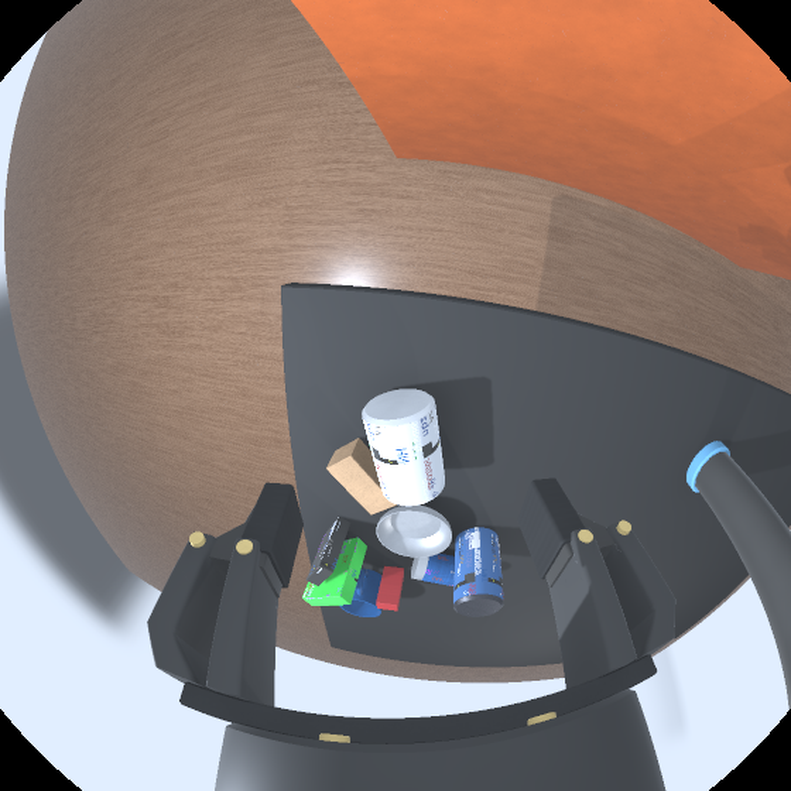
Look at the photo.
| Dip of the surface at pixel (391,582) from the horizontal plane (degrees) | 90° |
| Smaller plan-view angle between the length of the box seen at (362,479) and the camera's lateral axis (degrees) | 54° |
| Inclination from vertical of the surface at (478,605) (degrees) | 89° |
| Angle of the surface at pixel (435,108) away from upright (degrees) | 0° |
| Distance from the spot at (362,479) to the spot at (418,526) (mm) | 133 millimeters |
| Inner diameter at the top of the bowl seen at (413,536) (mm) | 103 millimeters |
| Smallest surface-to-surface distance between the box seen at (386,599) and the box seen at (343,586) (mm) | 62 millimeters |
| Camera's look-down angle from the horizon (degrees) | 63° |
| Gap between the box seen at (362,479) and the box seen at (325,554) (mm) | 81 millimeters |
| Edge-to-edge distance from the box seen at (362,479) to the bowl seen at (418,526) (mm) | 15 millimeters |
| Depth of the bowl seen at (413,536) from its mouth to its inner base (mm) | 24 millimeters |
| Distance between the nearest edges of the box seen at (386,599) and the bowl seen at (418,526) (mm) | 86 millimeters |
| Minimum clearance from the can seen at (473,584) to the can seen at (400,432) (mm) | 124 millimeters |
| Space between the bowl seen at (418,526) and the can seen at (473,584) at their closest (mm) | 16 millimeters |
